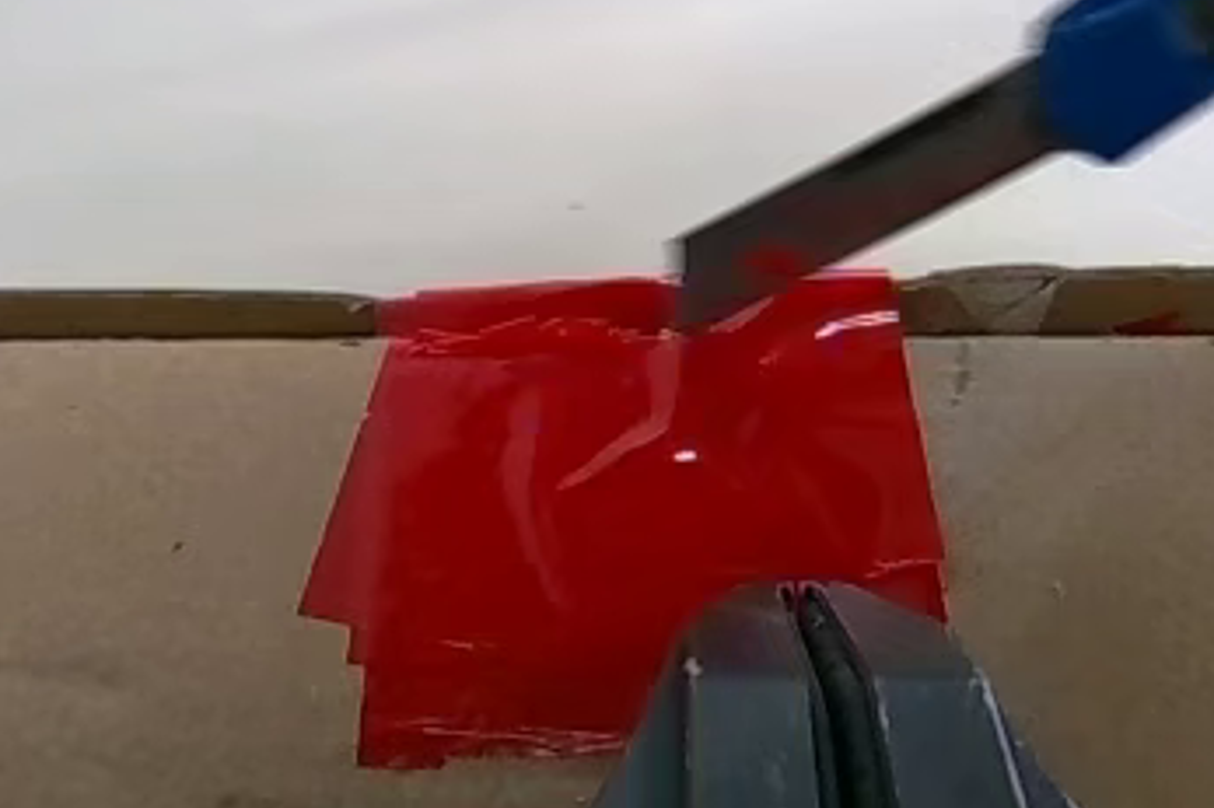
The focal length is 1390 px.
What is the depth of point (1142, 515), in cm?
11.3
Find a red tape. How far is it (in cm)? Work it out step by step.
Location: (631, 529)
Edge pixels: (323, 542), (924, 475)
Span in the image = √((924 - 323)² + (542 - 475)²) = 605 px
Physical span ≈ 4.9 cm
Distance = focal length × physical span / span in the image = 1390 × 4.9 / 605 = 11.3 cm
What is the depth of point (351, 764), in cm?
9.8
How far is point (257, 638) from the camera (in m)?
0.105
